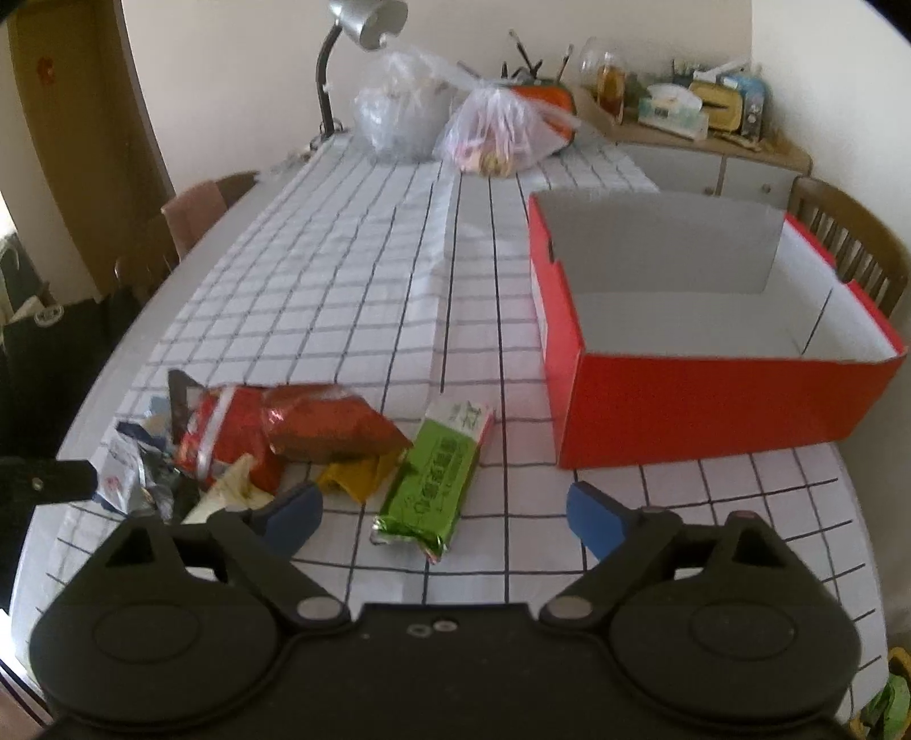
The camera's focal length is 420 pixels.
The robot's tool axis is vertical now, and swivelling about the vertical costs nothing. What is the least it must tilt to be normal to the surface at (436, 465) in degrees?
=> 3°
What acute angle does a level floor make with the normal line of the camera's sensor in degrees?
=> 45°
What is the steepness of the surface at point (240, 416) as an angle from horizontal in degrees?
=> 16°
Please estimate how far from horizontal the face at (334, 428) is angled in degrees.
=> 41°
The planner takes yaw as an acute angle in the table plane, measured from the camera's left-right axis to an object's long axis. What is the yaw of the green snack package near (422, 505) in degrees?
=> 72°
